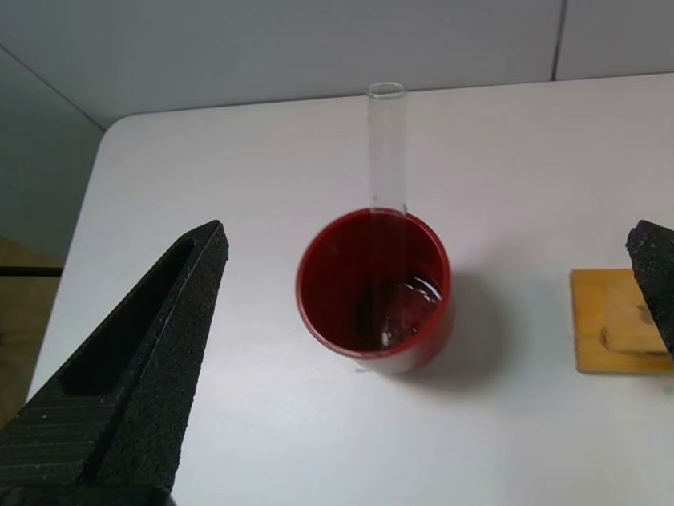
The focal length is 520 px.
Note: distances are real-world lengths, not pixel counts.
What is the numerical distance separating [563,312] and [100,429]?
30.8cm

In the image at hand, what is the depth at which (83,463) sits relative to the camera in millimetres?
67

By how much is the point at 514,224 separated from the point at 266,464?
0.762ft

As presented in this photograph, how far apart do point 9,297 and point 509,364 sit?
1.52 metres

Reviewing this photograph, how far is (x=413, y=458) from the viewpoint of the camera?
12.44 inches

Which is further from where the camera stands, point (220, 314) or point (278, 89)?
point (278, 89)

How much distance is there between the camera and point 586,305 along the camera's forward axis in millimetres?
307

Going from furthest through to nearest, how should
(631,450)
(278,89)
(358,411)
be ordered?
1. (278,89)
2. (358,411)
3. (631,450)

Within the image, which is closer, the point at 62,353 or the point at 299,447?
the point at 299,447

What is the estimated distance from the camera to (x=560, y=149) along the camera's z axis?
364 mm

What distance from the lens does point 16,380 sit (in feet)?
4.48

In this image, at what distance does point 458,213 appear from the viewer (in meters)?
0.37

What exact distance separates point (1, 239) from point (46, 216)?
0.96 meters

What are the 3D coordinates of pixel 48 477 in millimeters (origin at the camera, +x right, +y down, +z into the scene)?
(-35, 27, 66)

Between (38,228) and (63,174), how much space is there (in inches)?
10.15

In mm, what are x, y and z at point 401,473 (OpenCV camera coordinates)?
(41, 136, 315)

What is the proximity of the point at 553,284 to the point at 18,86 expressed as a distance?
18.39 inches

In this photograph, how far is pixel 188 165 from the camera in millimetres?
453

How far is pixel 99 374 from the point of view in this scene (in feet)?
0.27

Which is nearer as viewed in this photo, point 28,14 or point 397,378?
point 397,378

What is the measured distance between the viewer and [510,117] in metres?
0.39

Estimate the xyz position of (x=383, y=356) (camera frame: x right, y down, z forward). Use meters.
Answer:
(0.023, 0.051, 0.253)

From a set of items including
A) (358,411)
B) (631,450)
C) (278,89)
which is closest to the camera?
(631,450)
